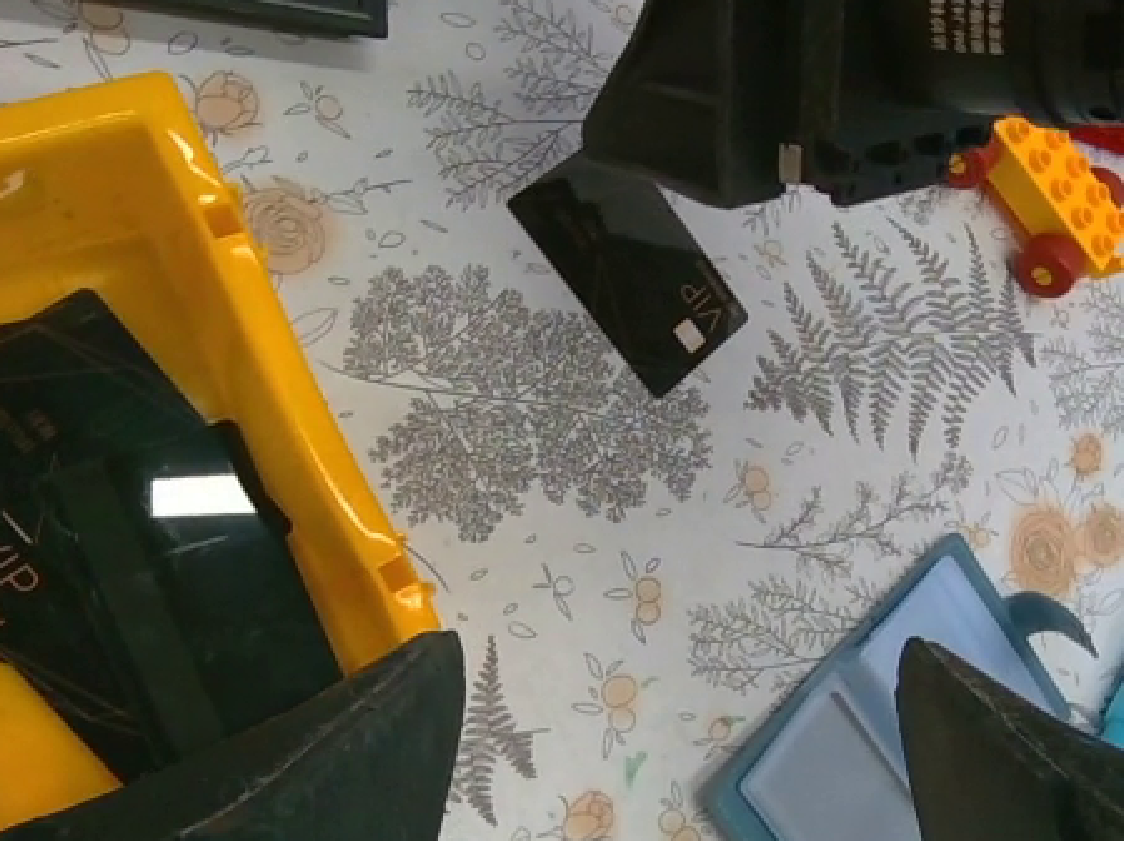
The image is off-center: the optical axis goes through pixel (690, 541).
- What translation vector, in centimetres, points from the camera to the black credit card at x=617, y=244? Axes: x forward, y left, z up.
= (35.0, 2.6, 10.6)
